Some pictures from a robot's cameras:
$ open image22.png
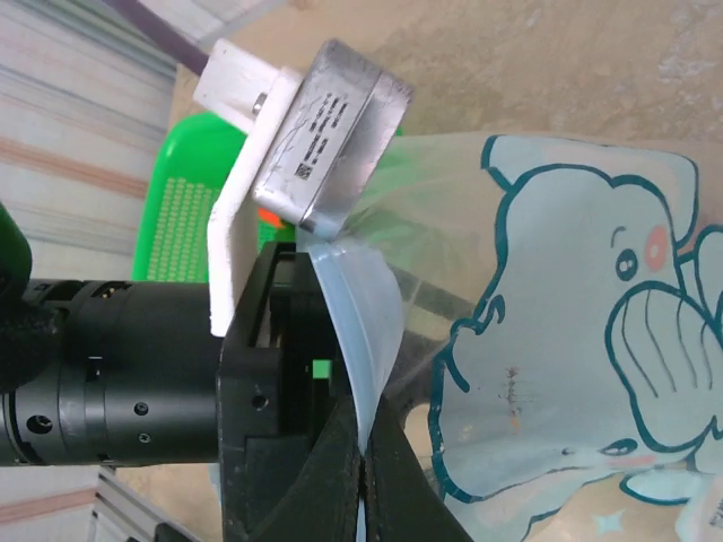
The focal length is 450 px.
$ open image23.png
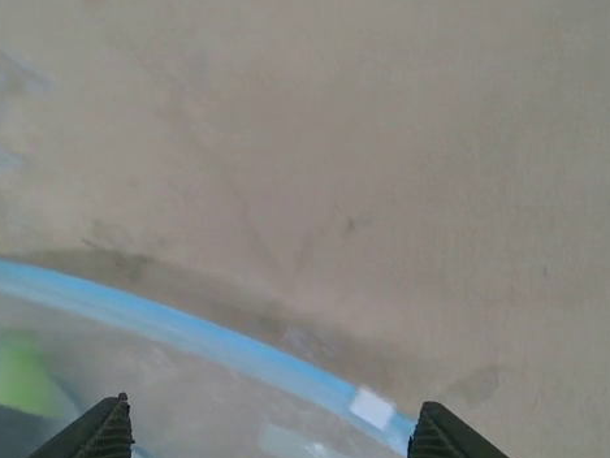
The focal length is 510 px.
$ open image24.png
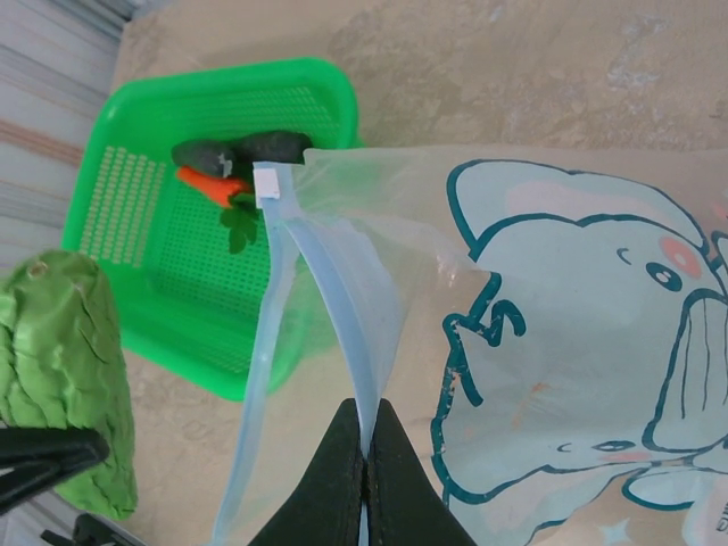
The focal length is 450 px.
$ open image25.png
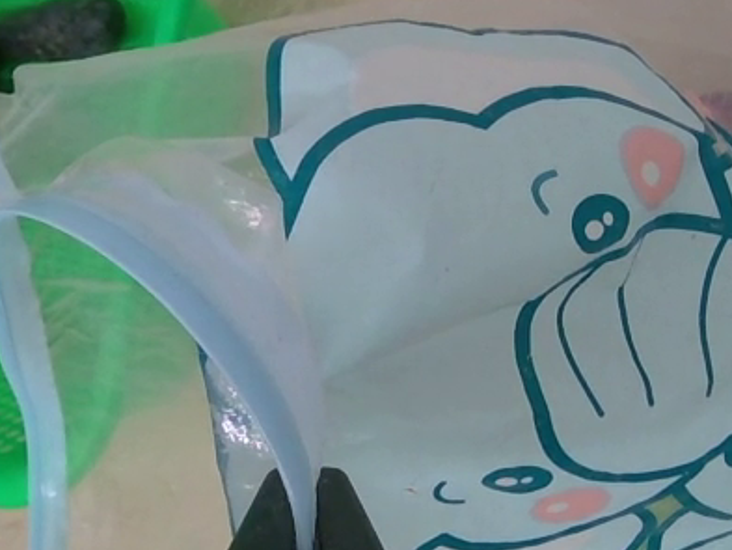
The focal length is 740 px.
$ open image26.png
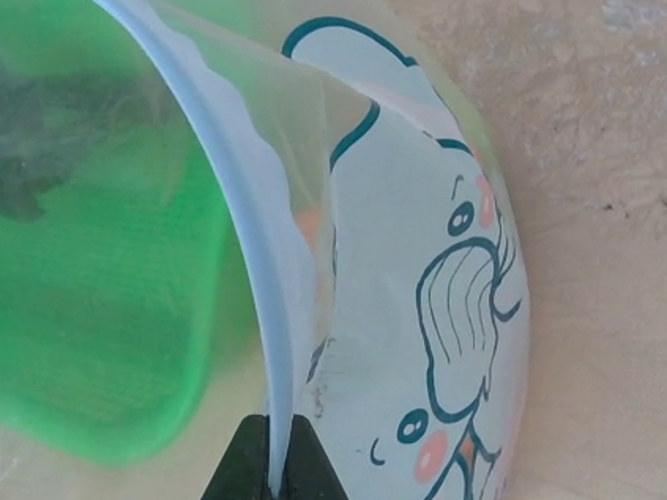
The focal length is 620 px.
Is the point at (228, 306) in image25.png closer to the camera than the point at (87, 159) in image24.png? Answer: yes
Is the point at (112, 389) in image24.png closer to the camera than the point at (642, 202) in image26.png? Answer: yes
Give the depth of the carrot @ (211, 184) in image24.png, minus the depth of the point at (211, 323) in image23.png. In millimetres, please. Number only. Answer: 270
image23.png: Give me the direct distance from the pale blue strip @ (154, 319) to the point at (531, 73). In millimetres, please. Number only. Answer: 219
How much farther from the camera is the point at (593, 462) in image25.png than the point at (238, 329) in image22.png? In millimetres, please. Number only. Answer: 39
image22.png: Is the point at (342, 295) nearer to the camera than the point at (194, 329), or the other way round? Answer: point at (342, 295)
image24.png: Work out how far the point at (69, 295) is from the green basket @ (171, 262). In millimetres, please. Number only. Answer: 461
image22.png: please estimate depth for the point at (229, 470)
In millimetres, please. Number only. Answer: 99
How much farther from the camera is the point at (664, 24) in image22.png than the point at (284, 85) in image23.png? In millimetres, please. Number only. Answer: 61
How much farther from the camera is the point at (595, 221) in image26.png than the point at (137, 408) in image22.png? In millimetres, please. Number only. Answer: 198
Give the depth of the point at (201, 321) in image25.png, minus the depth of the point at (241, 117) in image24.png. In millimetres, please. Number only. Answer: -357
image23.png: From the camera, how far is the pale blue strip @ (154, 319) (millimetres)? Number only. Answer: 204
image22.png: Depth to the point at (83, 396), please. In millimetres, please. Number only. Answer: 115
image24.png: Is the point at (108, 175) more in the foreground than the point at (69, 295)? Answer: no
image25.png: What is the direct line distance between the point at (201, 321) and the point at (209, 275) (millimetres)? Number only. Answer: 8
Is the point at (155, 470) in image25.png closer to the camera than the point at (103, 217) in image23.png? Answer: no
